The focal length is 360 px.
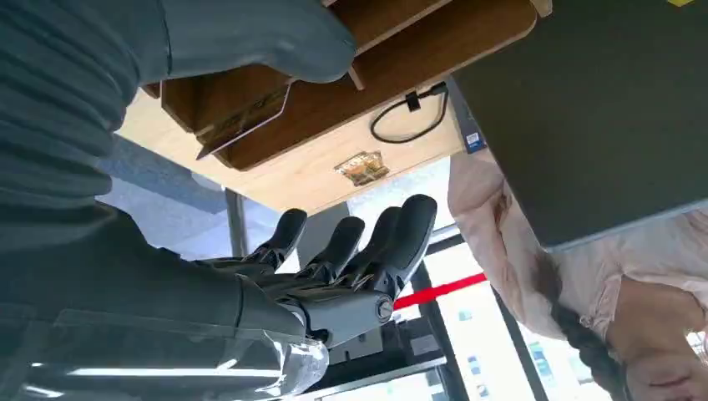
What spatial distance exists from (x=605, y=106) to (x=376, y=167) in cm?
36.4

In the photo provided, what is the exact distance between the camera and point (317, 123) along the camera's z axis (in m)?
0.22

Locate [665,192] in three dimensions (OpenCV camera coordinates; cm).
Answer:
(14.9, -0.5, 17.1)

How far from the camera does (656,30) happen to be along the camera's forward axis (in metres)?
0.22

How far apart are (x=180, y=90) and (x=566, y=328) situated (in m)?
0.75

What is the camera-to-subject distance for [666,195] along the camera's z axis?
17.0 centimetres

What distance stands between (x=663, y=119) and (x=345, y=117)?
171mm

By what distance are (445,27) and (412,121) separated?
0.883ft

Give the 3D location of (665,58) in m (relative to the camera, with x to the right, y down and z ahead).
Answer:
(0.181, -0.085, 0.209)

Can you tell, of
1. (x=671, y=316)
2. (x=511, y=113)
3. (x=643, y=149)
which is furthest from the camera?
(x=671, y=316)

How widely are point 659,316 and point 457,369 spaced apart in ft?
9.15

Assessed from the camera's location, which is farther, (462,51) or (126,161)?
(126,161)

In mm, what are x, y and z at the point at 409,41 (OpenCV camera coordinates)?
(32, -94, 209)

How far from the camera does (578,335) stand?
66.1 centimetres

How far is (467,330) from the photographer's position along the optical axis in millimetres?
3174

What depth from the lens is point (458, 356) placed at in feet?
10.25

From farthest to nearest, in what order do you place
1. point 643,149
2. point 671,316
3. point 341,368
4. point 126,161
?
point 126,161
point 341,368
point 671,316
point 643,149

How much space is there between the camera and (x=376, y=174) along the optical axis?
0.57 meters

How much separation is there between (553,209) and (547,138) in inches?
1.99

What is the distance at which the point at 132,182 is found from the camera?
1597 mm

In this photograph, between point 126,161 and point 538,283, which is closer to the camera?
point 538,283

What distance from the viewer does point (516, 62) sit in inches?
10.27
